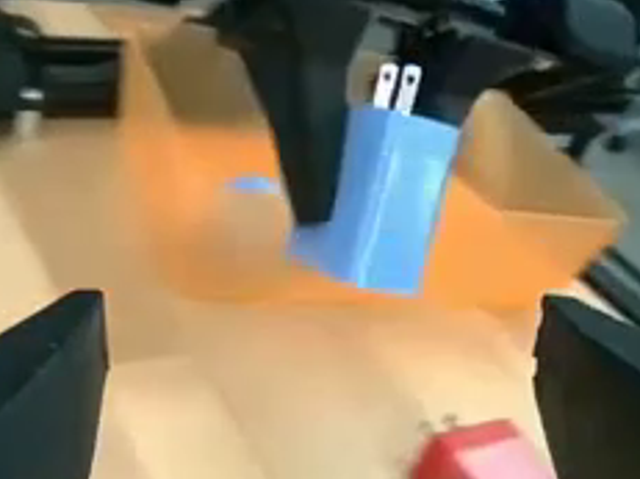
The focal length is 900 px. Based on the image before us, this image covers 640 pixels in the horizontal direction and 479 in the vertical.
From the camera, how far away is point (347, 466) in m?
0.38

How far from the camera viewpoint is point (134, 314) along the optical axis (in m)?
0.41

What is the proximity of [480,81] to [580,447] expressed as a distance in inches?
8.57

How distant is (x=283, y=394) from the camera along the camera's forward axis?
0.40m

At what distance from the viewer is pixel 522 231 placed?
1.563 ft

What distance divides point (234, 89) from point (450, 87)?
29.3 centimetres

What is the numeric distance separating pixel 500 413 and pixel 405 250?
0.19 metres

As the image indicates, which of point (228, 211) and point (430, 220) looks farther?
point (228, 211)

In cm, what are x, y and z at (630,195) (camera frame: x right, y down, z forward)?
(98.0, -14.7, 295.6)

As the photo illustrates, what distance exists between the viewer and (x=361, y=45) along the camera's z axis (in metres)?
0.30

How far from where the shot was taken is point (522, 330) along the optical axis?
0.51 m

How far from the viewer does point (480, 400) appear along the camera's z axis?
446 mm

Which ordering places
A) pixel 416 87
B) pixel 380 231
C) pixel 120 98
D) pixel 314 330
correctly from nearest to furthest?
pixel 380 231, pixel 416 87, pixel 314 330, pixel 120 98

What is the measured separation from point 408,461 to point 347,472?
0.03 meters

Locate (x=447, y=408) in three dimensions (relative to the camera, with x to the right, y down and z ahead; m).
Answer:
(0.058, 0.078, 0.430)

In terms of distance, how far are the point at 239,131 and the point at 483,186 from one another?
16.8 cm

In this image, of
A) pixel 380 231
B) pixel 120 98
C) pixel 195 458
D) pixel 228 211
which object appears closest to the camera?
pixel 380 231

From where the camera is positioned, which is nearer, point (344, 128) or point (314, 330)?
point (344, 128)

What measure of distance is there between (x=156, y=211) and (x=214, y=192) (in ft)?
0.20

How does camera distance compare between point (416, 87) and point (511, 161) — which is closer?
point (416, 87)

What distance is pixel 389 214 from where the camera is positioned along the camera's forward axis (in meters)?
0.28

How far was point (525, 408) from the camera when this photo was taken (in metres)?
0.45

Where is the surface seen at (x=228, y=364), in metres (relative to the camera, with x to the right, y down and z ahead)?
(-0.042, 0.055, 0.404)
